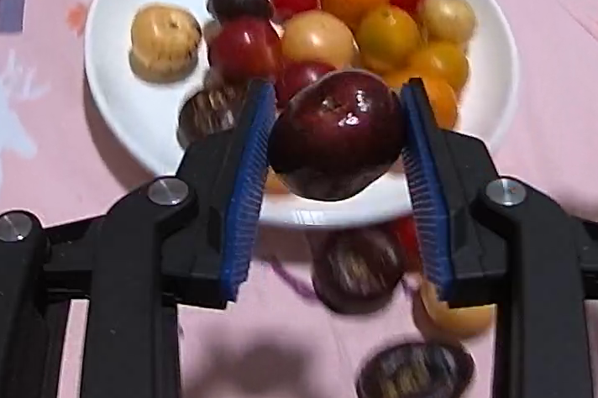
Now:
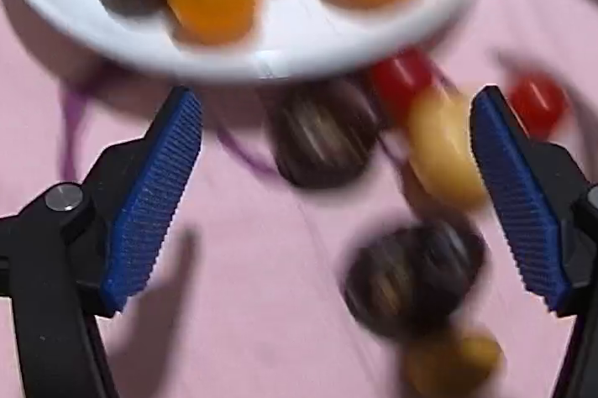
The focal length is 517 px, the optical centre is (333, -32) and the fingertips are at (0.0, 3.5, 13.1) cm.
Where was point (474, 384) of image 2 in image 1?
out of view
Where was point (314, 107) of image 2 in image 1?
[349, 247]
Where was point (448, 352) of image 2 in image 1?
out of view
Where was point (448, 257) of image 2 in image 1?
[440, 368]
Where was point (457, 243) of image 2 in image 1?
[449, 360]
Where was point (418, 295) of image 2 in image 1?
[413, 393]
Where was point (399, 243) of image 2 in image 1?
[403, 353]
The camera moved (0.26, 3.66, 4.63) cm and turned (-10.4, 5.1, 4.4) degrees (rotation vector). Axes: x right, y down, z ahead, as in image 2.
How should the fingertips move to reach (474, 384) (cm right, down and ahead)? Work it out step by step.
Match in image 1: out of view, so can't triangulate
Depth: about 11.7 cm
Right of the camera: about 4.4 cm
Down from the camera: about 12.9 cm
From the fingertips = (right, down, depth) - fingertips = (4.4, 12.9, 11.7) - (0.0, 3.5, 13.1) = (4.4, 9.4, -1.4) cm
Would the fingertips close on that exact spot? no
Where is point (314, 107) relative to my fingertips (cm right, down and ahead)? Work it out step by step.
Match in image 1: (349, 247)
Lens distortion: too large to triangulate
Depth: about 17.3 cm
Right of the camera: about -0.6 cm
Down from the camera: about 4.8 cm
From the fingertips = (right, down, depth) - fingertips = (-0.6, 4.8, 17.3) - (0.0, 3.5, 13.1) = (-0.6, 1.3, 4.2) cm
Would the fingertips close on that exact spot? no
